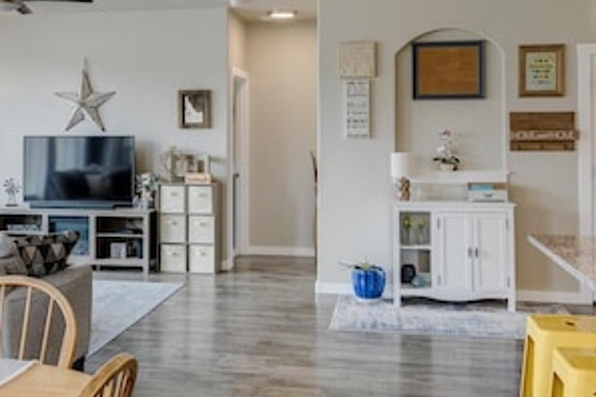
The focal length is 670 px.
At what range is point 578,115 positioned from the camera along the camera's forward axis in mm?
5605

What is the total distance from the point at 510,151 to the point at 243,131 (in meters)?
3.09

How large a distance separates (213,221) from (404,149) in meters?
2.07

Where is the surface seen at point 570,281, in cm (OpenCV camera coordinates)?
(218, 65, 571)

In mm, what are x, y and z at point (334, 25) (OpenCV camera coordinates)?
(306, -1522, 5756)

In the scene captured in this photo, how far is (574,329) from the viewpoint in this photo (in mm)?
2738

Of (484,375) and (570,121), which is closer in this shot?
(484,375)

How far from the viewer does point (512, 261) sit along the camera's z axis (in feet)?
17.9

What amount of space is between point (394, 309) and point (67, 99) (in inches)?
161

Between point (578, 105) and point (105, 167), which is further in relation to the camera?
point (105, 167)

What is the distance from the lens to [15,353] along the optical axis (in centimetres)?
329

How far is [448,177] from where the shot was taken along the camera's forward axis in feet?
18.8

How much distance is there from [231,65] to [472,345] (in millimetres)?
3753

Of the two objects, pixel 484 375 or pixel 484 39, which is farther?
pixel 484 39

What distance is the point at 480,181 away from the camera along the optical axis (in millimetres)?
5696

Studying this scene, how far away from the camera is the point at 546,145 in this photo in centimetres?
566

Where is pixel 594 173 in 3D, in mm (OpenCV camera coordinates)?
(2367, -225, 5629)

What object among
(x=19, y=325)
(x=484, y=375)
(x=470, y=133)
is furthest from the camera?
(x=470, y=133)

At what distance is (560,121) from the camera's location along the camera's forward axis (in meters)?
5.62

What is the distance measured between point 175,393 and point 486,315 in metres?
2.67

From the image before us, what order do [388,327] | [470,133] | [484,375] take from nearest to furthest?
[484,375]
[388,327]
[470,133]

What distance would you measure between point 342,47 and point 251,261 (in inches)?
112

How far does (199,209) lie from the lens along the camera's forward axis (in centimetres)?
670
